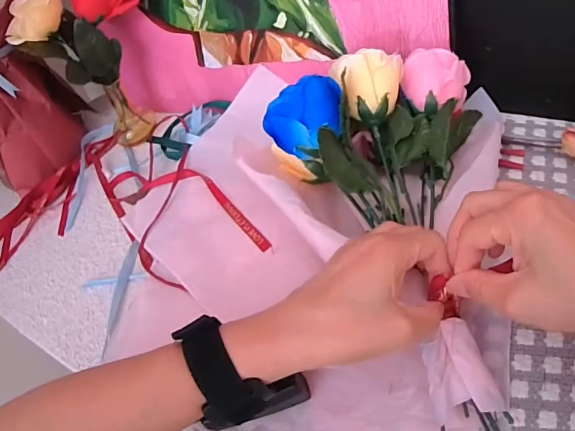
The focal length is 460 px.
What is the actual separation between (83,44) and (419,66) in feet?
1.16

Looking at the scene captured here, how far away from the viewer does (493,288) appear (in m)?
0.22

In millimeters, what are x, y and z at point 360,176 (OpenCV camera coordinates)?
(51, -28, 321)

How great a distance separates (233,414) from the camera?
0.22 metres

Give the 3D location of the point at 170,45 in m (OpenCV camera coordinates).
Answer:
(-0.141, -0.188, 0.496)

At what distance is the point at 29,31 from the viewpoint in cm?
38.4

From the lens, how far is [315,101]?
0.32 meters

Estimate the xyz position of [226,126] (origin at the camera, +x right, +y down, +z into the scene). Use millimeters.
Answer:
(-63, -87, 458)

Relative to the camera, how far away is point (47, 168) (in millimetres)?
514

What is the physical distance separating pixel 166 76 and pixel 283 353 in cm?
41.7

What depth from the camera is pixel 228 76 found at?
1.596ft

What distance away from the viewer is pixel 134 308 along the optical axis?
37.5cm

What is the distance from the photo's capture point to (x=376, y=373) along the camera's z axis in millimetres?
288

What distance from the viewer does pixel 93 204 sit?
1.598ft
